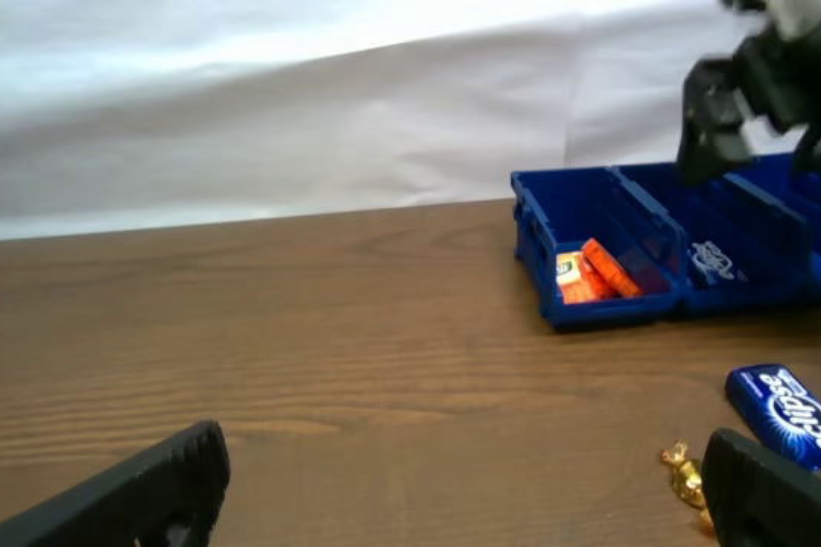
side-to-side offset of the blue tray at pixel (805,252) from fingertips
No need to be exact.
right by 25 cm
Report the distance the blue tray lies ahead of the fingertips along the gripper's heading. No need to be exact.
about 29 cm
